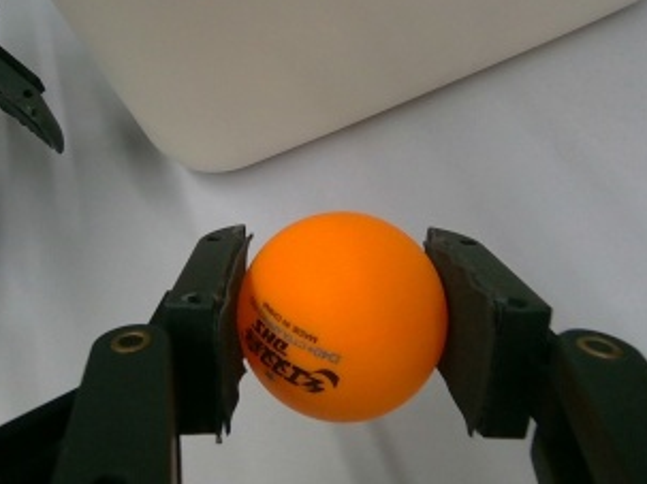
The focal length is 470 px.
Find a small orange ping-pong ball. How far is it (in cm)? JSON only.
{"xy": [342, 308], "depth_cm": 6.5}
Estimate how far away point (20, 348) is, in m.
0.179
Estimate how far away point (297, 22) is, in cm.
14.1
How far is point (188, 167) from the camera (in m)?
0.191
